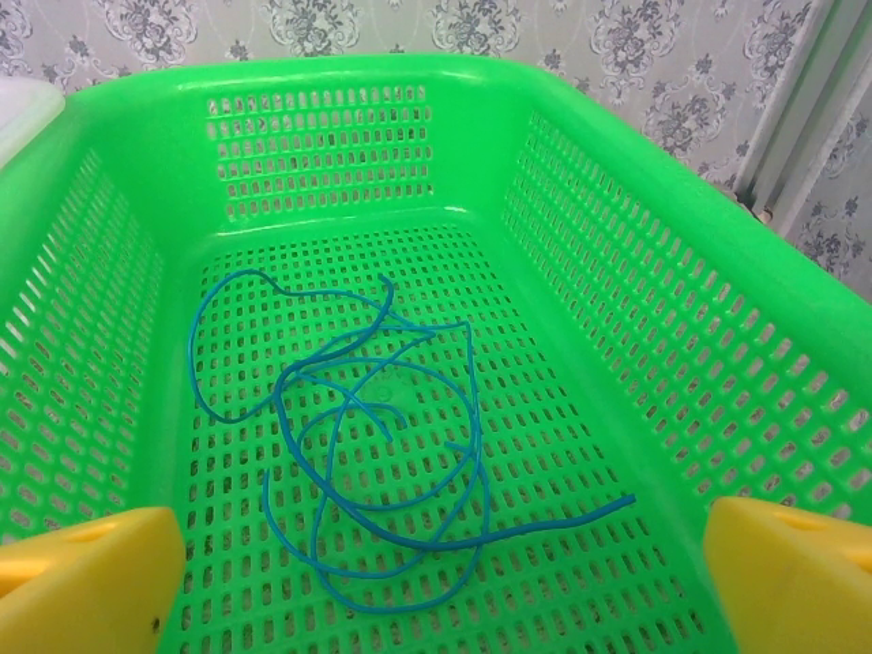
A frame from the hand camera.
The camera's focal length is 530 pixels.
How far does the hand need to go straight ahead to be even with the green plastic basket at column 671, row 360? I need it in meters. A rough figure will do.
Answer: ~0.11 m
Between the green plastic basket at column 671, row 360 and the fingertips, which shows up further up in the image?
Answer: the green plastic basket at column 671, row 360
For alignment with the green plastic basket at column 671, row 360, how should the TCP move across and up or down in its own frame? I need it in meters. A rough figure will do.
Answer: right 0.09 m and down 0.03 m
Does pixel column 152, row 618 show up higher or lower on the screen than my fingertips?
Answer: lower
